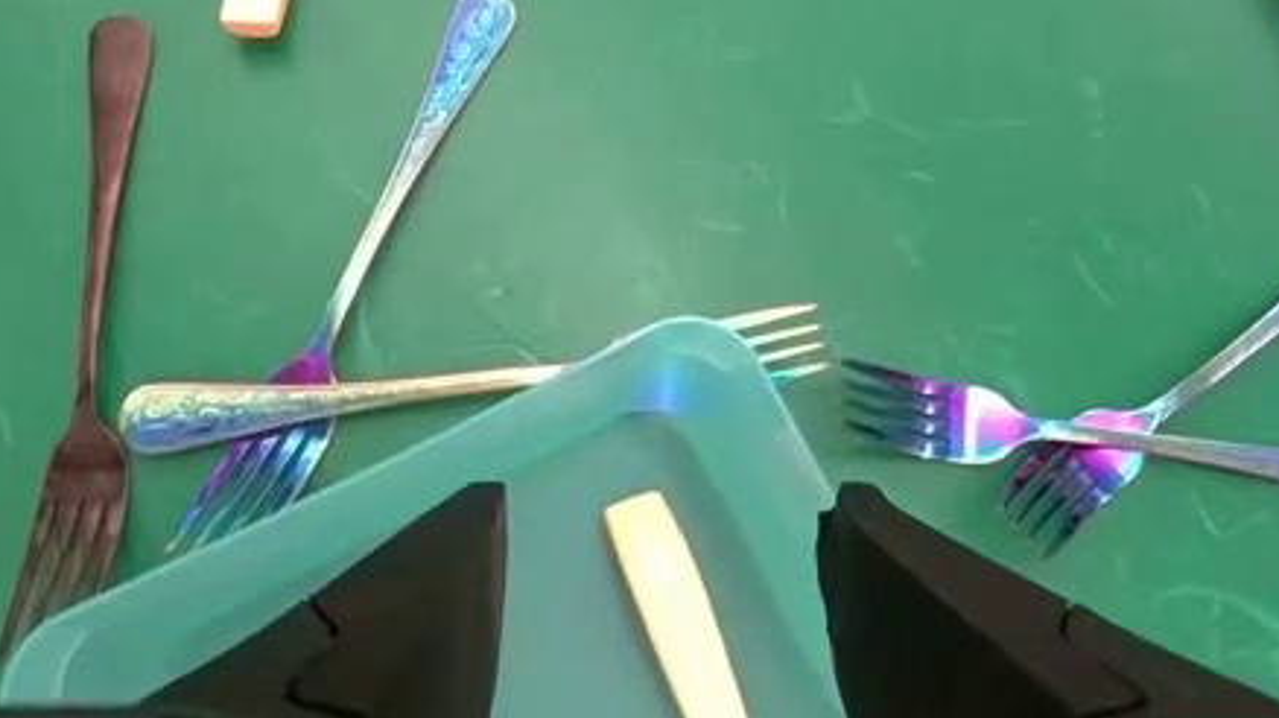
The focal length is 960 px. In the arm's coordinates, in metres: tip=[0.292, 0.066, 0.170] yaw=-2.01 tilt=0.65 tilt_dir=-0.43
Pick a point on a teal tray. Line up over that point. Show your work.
Teal tray: pixel (567, 599)
Where the gripper would land: (605, 599)
Error right in the image: about -0.011 m
Error up in the image: about -0.001 m
Image right, in the arm's axes = (cos(yaw), sin(yaw)) = (cos(-2.01), sin(-2.01)) = (-0.425, -0.905)
Image up, in the arm's axes = (-sin(yaw), cos(yaw)) = (0.905, -0.425)
Move = error right * image right + error up * image up = -0.011 * (-0.425, -0.905) + (-0.001) * (0.905, -0.425) = (0.004, 0.010) m
New position = tip + move = (0.292, 0.066) + (0.004, 0.010) = (0.296, 0.076) m
Length of the move = sqrt(0.004^2 + 0.010^2) = 0.011 m
Lined up to begin with (within 0.02 m)? 0.011 < 0.02, so yes
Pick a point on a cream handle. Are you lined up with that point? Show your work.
Cream handle: pixel (684, 637)
Where the gripper would land: (605, 599)
Error right in the image: about 0.022 m
Error up in the image: about -0.011 m
Image right, in the arm's axes = (cos(yaw), sin(yaw)) = (cos(-2.01), sin(-2.01)) = (-0.425, -0.905)
Image up, in the arm's axes = (-sin(yaw), cos(yaw)) = (0.905, -0.425)
Move = error right * image right + error up * image up = 0.022 * (-0.425, -0.905) + (-0.011) * (0.905, -0.425) = (-0.019, -0.015) m
New position = tip + move = (0.292, 0.066) + (-0.019, -0.015) = (0.273, 0.051) m
Length of the move = sqrt((-0.019)^2 + (-0.015)^2) = 0.024 m
Lined up (within 0.02 m)? 0.024 >= 0.02, so no
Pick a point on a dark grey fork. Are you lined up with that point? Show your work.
Dark grey fork: pixel (97, 305)
Where the gripper would land: (605, 599)
Error right in the image: about -0.155 m
Error up in the image: about 0.084 m
Image right, in the arm's axes = (cos(yaw), sin(yaw)) = (cos(-2.01), sin(-2.01)) = (-0.425, -0.905)
Image up, in the arm's axes = (-sin(yaw), cos(yaw)) = (0.905, -0.425)
Move = error right * image right + error up * image up = -0.155 * (-0.425, -0.905) + 0.084 * (0.905, -0.425) = (0.142, 0.105) m
New position = tip + move = (0.292, 0.066) + (0.142, 0.105) = (0.434, 0.171) m
Length of the move = sqrt(0.142^2 + 0.105^2) = 0.177 m
Lined up (within 0.02 m)? 0.177 >= 0.02, so no
